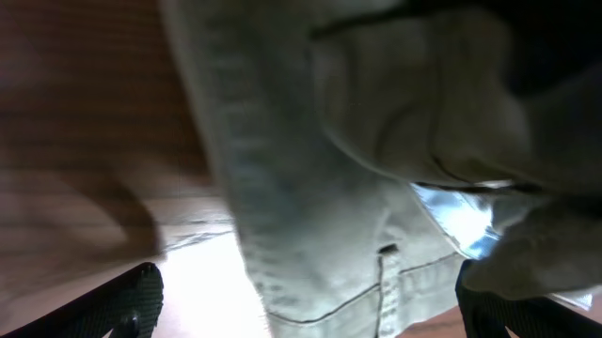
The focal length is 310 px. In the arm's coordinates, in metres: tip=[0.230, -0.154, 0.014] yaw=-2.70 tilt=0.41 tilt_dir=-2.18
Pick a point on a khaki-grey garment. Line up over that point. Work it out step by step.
Khaki-grey garment: pixel (352, 261)
Spot straight below the gripper: (278, 242)
Error right in the picture ≈ 0.032 m
Error up in the picture ≈ -0.013 m
Picture right, in the arm's axes = (cos(yaw), sin(yaw)) = (cos(-2.70), sin(-2.70)) = (-0.904, -0.427)
Picture up, in the arm's axes = (-sin(yaw), cos(yaw)) = (0.427, -0.904)
Move = error right × picture right + error up × picture up = 0.032 × (-0.904, -0.427) + (-0.013) × (0.427, -0.904) = (-0.034, -0.002) m
Target = tip + move = (0.230, -0.154) + (-0.034, -0.002) = (0.196, -0.156) m
Distance to move = √((-0.034)² + (-0.002)²) = 0.034 m
Lined up already (within 0.02 m)? 0.034 ≥ 0.02, so no
